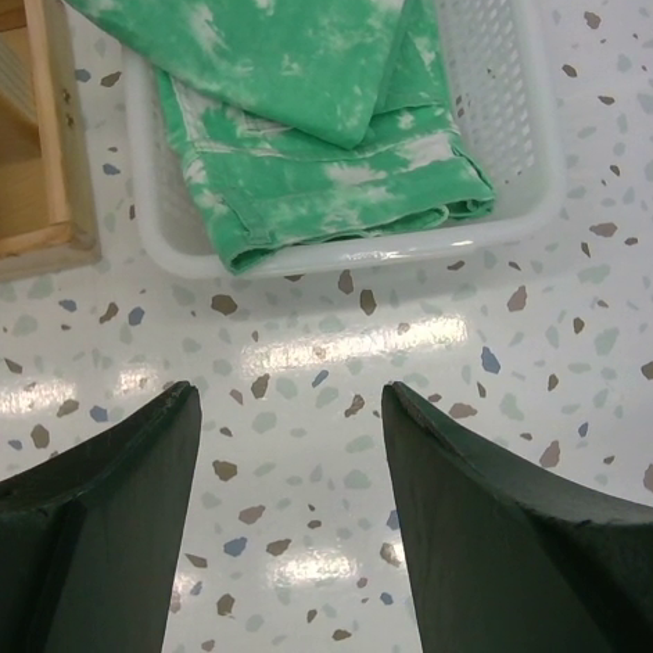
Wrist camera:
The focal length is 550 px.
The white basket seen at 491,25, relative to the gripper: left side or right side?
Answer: right
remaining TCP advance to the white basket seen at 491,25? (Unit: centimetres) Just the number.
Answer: 32.1
